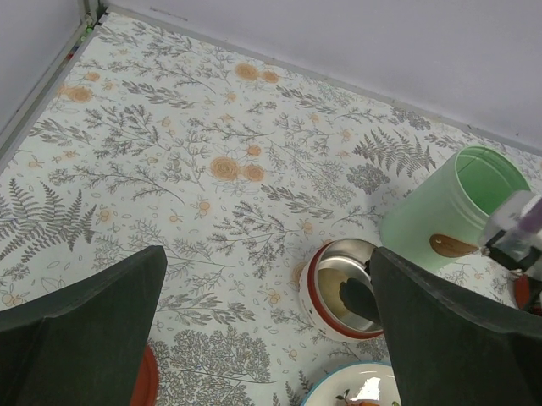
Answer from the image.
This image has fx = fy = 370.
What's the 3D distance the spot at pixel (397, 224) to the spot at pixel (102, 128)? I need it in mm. Estimated: 408 mm.
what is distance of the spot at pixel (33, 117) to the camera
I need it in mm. The camera is 462 mm from the spot at pixel (33, 117).
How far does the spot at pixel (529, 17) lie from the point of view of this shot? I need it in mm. That's 533 mm.
